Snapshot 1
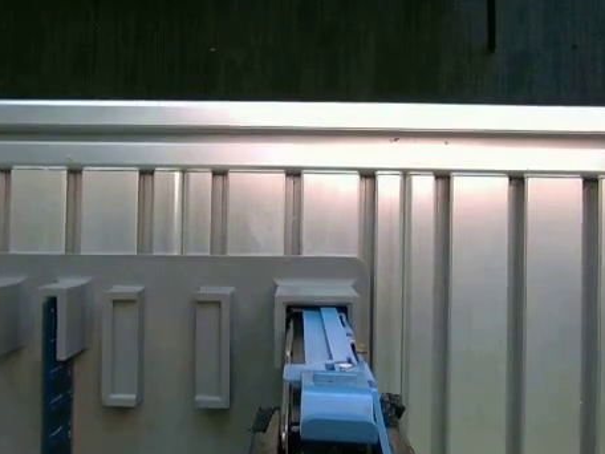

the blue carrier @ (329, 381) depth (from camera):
6 in
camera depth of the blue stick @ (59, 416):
10 in
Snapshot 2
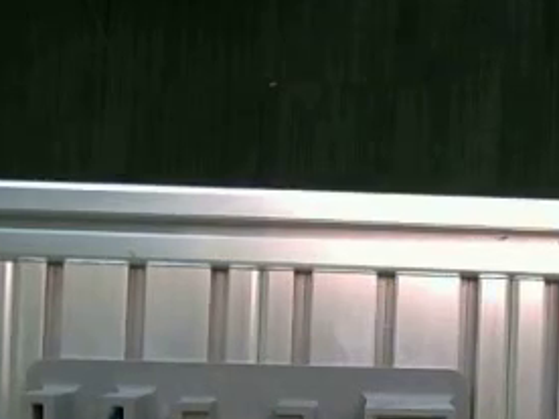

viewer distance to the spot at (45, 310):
16 in
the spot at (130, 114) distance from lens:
50 in
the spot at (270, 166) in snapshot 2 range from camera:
48 in
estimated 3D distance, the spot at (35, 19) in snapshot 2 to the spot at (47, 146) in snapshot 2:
8 in
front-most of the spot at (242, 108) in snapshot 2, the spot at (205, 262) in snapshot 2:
The spot at (205, 262) in snapshot 2
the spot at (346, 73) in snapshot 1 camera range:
43 in
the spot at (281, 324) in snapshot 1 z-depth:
10 in
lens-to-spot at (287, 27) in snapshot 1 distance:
43 in
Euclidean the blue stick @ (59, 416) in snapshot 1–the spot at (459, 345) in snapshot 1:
8 in
